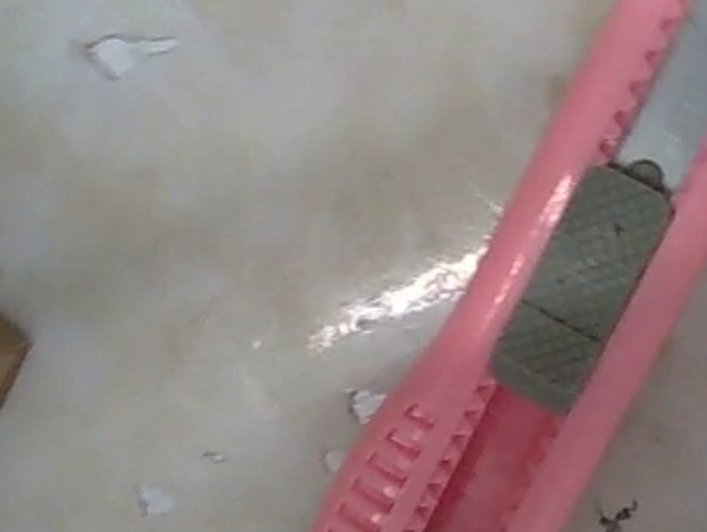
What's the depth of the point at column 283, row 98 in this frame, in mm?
152 millimeters
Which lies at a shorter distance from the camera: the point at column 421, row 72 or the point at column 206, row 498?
the point at column 421, row 72
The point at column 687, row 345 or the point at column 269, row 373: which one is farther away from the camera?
the point at column 269, row 373
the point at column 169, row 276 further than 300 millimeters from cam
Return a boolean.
false
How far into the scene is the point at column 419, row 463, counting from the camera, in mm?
135 millimeters
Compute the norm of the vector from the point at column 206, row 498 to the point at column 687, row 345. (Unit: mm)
89 millimeters
